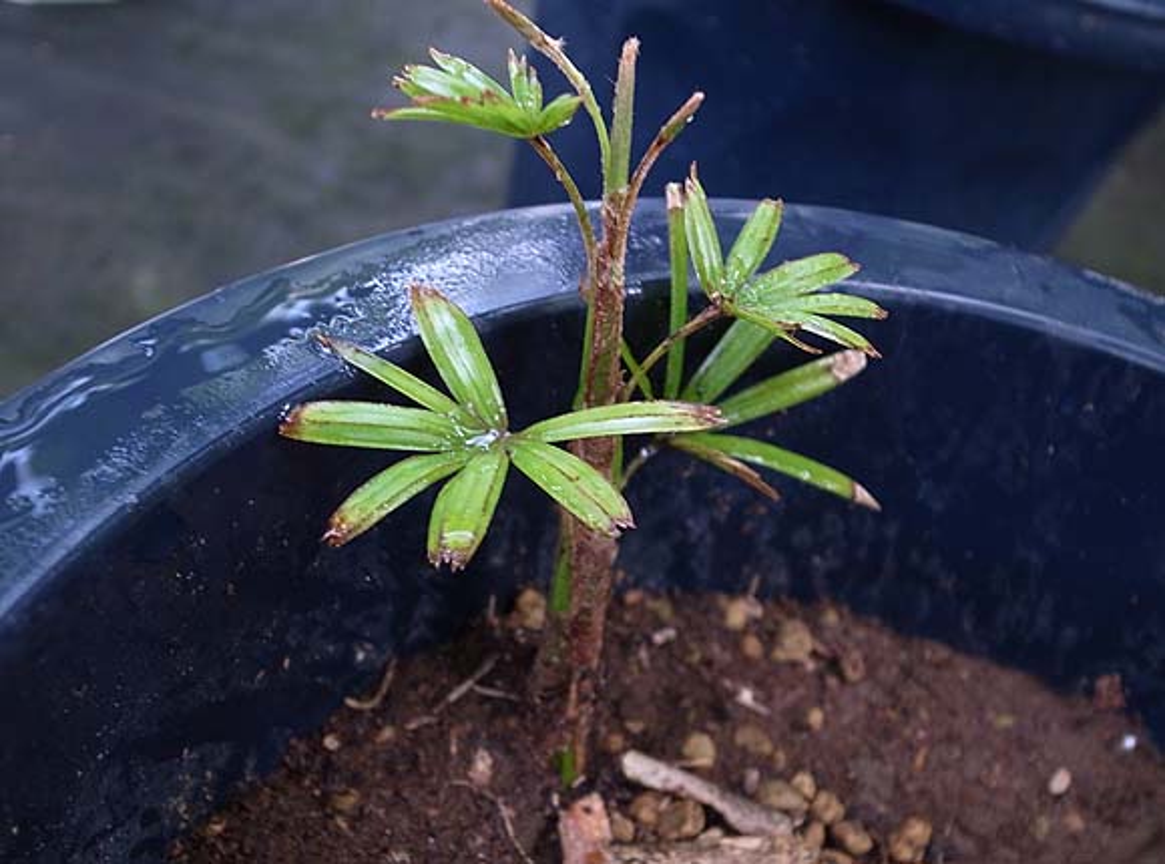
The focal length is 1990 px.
**Find which of the narrow green leaflet at (675, 290) and the palmate leaf at (479, 99) lies farther from the camera.**
the narrow green leaflet

**Estimate, in the real 3D scene, the distance from the narrow green leaflet at (675, 290) to point (898, 643).**
196 millimeters

**Verify: the green leaf cluster at (469, 439) has smaller depth from the camera than point (1121, 362).**
yes

**Taking depth into account, what's the distance between the green leaf cluster at (469, 439) and the palmate leaf at (479, 99)?**
89 millimeters

**Estimate depth: point (826, 410).**
648 millimeters

**In this picture, how far from the camera is point (191, 326)?**
545 millimeters

**how far apart point (191, 326) and point (1121, 362)**
279 millimeters

**I'd like the distance from the camera to point (898, 643).**
705 millimeters

